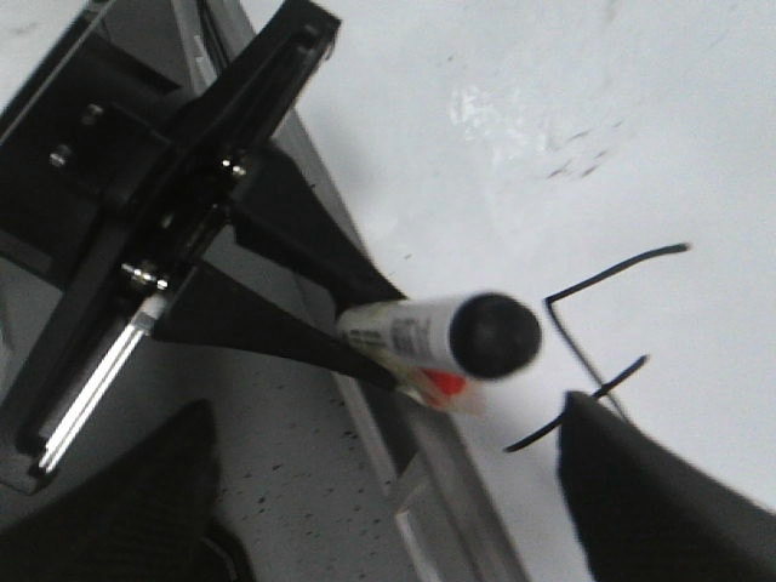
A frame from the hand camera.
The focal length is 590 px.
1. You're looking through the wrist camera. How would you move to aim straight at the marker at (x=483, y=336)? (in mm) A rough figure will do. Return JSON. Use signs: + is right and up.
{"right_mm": 15, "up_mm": 24}
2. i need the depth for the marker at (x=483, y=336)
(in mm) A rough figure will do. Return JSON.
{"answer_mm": 106}
